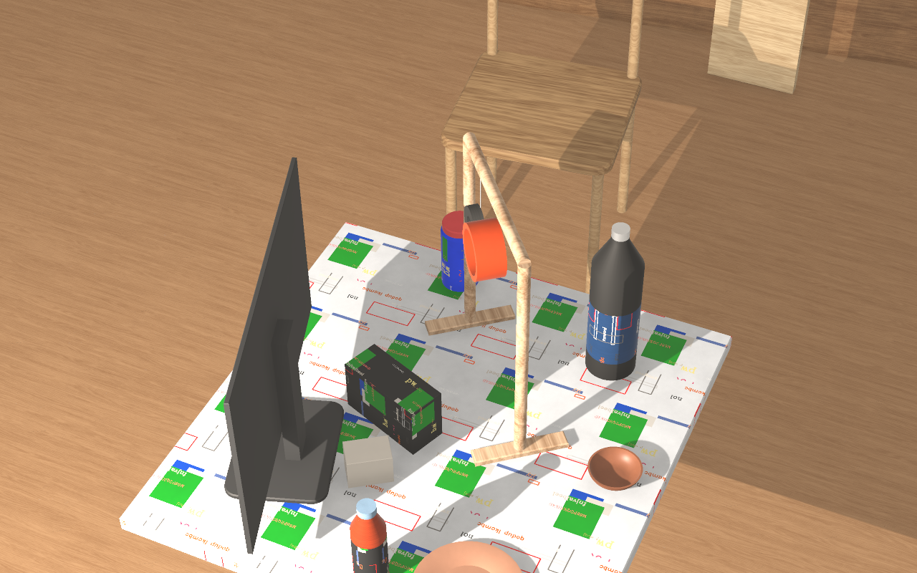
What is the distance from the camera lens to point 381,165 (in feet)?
15.282

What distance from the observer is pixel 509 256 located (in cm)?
436.6

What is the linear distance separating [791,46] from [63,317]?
88.63 inches

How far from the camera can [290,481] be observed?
2.602 metres

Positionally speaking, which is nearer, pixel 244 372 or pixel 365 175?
pixel 244 372

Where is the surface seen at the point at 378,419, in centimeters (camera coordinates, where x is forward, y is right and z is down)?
(268.1, -13.3, 22.2)

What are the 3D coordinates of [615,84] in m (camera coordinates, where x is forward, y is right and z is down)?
(4.161, 0.406, -0.523)

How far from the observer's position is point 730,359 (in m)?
4.075

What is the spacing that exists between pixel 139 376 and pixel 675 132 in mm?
1754

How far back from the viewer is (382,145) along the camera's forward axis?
186.07 inches

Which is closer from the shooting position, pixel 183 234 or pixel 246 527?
pixel 246 527

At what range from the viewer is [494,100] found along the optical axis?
411.7 centimetres

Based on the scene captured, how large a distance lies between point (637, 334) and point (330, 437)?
0.547m

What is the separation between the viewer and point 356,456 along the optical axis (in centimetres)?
257.5

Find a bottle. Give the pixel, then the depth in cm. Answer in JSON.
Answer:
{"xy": [615, 306], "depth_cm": 265.2}

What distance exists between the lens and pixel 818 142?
471.9 centimetres

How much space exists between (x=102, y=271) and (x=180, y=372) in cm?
45.8

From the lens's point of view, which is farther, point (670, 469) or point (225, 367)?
point (225, 367)
